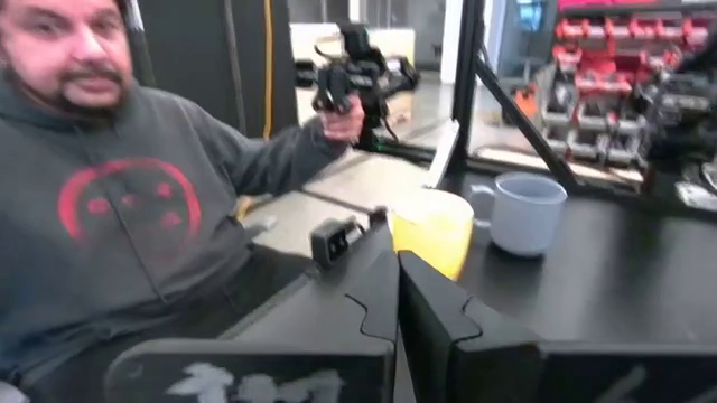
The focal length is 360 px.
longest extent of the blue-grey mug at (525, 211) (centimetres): 11.6
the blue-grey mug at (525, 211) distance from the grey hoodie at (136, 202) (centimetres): 57.1
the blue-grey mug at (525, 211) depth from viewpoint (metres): 0.450
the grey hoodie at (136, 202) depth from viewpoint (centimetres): 56.3
